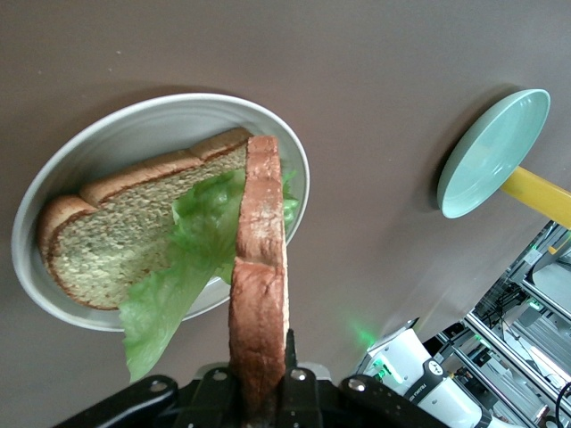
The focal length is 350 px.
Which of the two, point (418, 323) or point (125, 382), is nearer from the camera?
point (125, 382)

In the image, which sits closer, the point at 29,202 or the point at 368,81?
the point at 29,202

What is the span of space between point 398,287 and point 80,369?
0.55 metres

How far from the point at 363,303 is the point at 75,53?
1.834 ft

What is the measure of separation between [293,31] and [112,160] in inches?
5.37

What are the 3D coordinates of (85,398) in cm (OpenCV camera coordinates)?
(-19.9, 17.6, 33.5)

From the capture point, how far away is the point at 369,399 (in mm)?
102

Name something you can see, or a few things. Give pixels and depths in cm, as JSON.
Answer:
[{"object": "bread slice", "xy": [134, 227], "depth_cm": 21.4}]

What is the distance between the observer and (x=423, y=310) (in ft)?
3.06

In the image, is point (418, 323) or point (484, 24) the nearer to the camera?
point (484, 24)

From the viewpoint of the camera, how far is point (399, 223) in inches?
19.21

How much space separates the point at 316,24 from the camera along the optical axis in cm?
22.4

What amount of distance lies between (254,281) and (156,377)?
1.75 inches

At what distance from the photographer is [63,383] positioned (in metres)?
0.30

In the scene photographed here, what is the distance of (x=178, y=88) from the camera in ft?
0.66

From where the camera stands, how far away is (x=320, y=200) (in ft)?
1.14

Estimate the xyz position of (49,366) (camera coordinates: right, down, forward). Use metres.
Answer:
(-0.196, 0.122, 0.281)

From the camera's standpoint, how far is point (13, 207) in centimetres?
19.1
